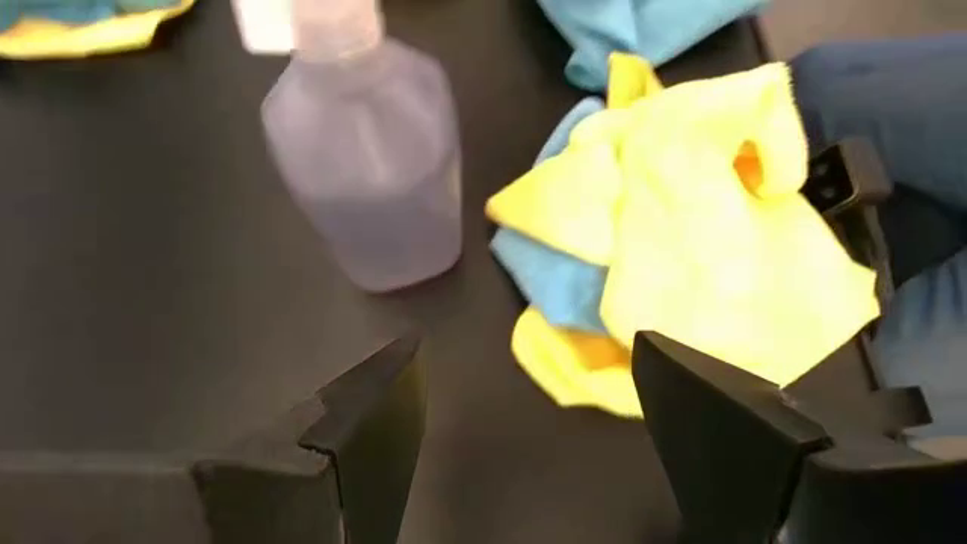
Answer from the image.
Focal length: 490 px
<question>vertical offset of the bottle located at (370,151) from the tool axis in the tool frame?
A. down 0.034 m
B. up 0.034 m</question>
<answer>B. up 0.034 m</answer>
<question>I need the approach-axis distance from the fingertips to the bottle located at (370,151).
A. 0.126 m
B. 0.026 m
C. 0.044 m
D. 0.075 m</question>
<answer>A. 0.126 m</answer>
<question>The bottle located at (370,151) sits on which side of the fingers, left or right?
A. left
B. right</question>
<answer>A. left</answer>
